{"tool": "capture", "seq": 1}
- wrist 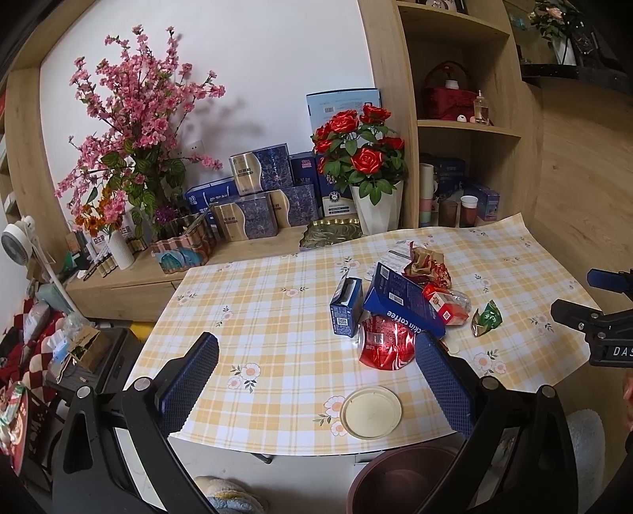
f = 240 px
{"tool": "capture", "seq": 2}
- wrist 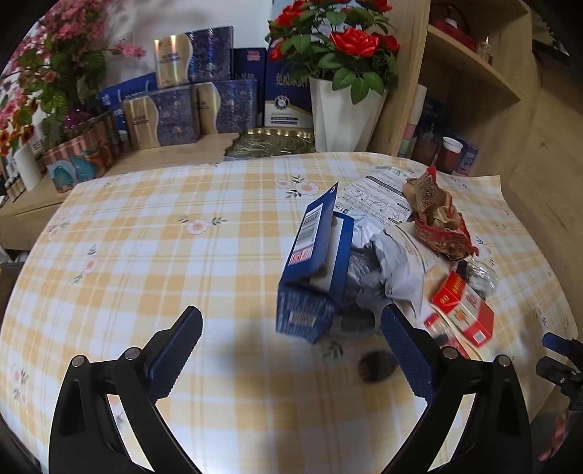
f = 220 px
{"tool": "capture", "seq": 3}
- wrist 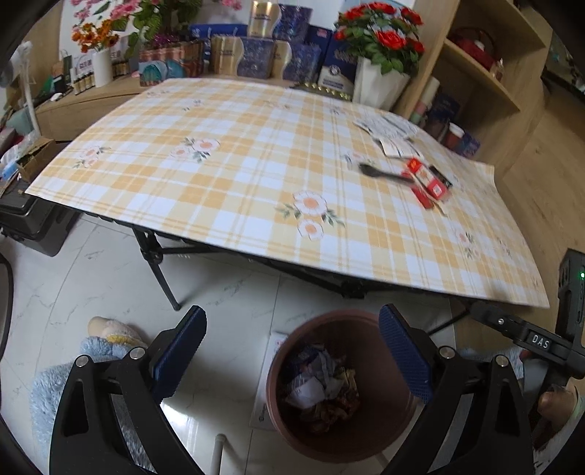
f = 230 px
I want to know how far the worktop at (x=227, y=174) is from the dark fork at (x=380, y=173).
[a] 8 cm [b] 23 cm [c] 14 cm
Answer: b
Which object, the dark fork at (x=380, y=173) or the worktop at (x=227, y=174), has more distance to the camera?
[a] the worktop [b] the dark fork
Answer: b
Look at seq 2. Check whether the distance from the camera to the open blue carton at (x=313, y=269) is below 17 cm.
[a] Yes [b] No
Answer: a
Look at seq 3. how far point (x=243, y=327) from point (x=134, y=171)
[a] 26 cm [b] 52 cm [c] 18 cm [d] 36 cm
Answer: b
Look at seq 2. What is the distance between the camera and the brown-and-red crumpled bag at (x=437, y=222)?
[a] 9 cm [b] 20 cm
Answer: b
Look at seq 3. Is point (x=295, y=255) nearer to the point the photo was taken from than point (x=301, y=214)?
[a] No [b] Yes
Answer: b
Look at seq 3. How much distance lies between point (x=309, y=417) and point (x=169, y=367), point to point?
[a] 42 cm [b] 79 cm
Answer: a
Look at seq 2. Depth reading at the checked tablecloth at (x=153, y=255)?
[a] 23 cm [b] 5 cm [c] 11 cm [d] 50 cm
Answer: a
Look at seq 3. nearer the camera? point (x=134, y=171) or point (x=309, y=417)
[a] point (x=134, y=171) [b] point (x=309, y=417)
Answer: a
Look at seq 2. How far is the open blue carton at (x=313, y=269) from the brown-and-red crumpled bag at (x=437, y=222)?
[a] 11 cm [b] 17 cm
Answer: b
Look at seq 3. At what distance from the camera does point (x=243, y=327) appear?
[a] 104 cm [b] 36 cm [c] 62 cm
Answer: c
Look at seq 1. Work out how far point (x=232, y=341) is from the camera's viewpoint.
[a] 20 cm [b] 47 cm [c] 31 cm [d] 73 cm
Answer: b
